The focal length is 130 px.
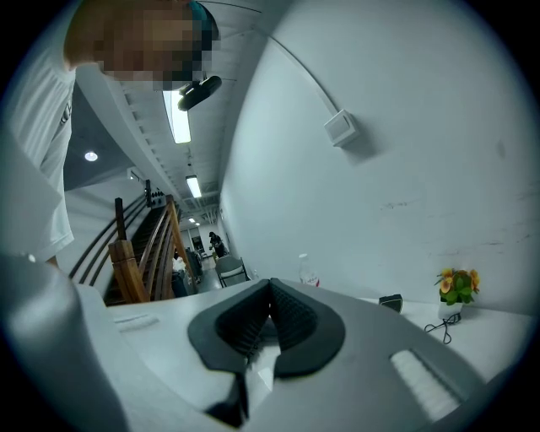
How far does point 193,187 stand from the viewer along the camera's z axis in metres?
2.545

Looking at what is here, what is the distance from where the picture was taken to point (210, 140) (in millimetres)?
1798

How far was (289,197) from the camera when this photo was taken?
711mm

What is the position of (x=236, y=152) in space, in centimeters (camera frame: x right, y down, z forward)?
(-38.0, -72.7, 137.8)

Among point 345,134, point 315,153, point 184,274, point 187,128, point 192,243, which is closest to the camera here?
point 345,134

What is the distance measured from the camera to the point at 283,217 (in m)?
0.827

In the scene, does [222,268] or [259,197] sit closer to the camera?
[259,197]

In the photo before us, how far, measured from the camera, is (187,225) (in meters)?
4.076

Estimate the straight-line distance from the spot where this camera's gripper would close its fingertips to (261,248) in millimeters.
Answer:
1291

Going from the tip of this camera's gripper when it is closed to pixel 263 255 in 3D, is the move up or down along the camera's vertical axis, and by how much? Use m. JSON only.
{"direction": "down", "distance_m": 0.393}

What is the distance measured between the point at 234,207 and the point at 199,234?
2.892m

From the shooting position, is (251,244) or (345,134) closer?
(345,134)

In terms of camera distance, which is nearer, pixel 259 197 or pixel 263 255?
pixel 259 197

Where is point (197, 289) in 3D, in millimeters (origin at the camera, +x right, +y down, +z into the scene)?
(-1621, 1689, 2402)

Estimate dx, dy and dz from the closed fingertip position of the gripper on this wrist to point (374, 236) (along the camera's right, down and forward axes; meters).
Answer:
(0.348, 0.019, 0.238)

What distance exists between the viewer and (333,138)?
0.351m

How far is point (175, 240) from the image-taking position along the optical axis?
8.098ft

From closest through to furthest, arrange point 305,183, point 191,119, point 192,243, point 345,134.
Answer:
point 345,134 < point 305,183 < point 191,119 < point 192,243

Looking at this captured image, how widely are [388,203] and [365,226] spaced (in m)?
0.108

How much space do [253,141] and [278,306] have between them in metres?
1.086

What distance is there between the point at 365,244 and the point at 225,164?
220.0 cm

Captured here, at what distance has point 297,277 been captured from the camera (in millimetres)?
834

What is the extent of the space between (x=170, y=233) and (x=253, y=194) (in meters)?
2.126

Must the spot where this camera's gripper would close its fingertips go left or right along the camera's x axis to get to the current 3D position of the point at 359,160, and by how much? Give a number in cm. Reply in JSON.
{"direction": "right", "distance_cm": 29.1}

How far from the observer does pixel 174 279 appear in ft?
5.706

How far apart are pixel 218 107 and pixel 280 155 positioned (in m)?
1.327

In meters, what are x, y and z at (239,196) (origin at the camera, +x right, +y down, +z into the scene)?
(-0.407, -0.250, 1.691)
